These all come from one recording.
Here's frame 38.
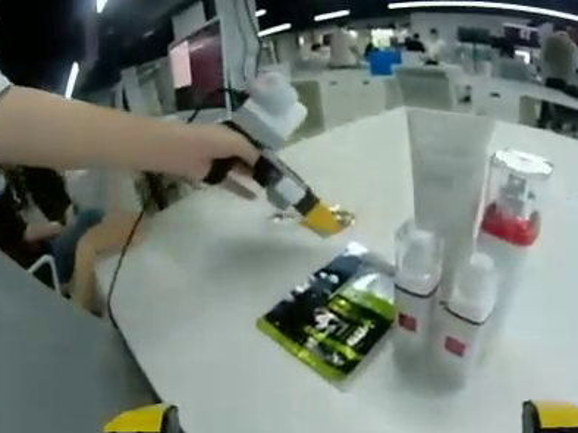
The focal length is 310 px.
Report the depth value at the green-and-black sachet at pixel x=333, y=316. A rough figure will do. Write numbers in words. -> Twenty-nine centimetres
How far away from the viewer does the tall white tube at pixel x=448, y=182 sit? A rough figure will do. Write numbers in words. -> Nineteen centimetres
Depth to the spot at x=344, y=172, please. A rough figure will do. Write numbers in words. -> Sixty-one centimetres
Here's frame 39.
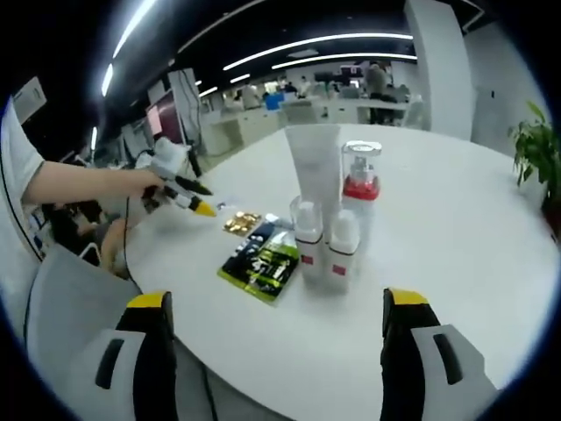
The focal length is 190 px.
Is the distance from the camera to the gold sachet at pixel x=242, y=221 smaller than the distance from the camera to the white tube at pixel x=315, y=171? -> No
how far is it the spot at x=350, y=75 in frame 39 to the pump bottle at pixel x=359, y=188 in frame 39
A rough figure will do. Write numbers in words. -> Five hundred eleven centimetres
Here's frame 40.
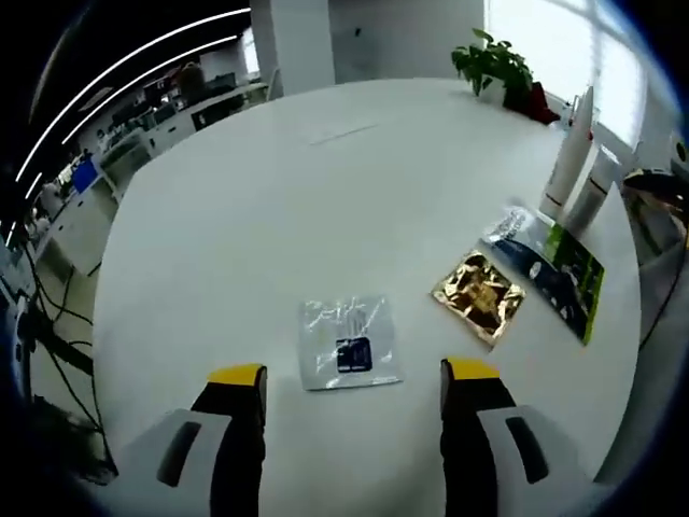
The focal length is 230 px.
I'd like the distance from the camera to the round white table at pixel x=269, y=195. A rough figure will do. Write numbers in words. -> Twenty-six centimetres
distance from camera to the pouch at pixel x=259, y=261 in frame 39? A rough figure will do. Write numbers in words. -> Twenty-nine centimetres
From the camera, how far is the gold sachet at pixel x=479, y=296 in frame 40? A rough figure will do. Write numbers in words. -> Sixteen centimetres
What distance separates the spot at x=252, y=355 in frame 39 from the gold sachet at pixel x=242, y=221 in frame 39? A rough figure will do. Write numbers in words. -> Twenty-seven centimetres
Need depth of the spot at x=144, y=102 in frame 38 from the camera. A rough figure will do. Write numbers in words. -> Four hundred sixty-two centimetres
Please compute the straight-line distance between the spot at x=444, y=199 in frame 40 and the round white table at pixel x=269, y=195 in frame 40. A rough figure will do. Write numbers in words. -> Twenty centimetres
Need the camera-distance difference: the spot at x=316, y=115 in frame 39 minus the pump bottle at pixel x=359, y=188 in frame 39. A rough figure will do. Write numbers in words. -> One hundred sixty-two centimetres
